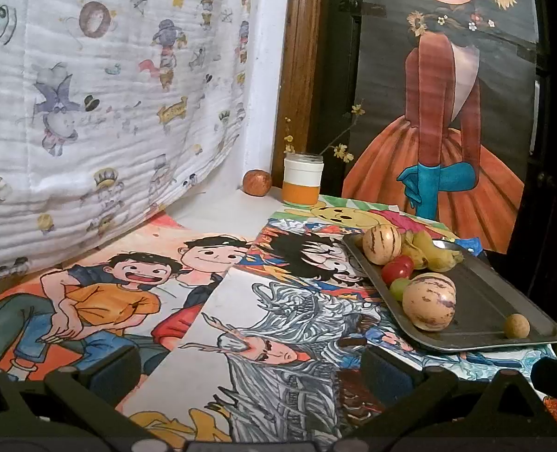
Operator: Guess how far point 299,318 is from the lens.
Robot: 26.6 centimeters
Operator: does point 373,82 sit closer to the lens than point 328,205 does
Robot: nope
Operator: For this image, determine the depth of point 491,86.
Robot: 84.3 centimeters
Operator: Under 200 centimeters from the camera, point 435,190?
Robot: yep
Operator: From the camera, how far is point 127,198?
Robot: 33.1 centimeters
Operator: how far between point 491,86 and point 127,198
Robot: 103.9 centimeters
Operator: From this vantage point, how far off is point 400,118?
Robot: 92.6 centimeters
